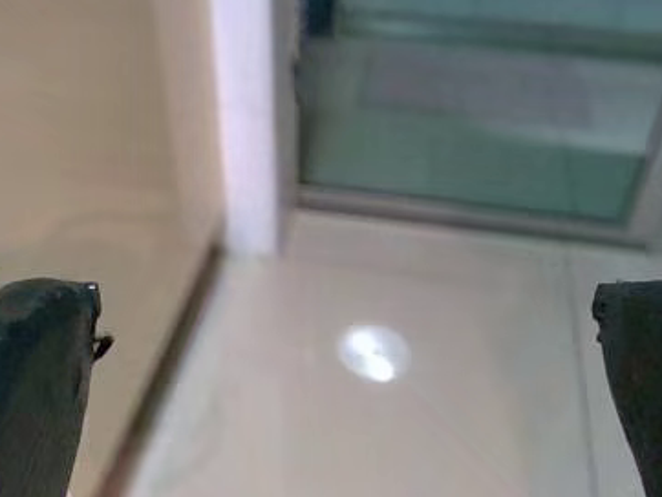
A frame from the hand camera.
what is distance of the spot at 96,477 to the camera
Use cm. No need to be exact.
~80 cm

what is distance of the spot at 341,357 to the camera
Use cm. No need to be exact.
~97 cm

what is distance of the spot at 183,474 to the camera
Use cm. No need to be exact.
~86 cm

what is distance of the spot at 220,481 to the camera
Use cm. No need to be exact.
~85 cm

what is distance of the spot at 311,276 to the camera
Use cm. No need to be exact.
~109 cm

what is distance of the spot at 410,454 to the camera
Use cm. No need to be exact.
~87 cm

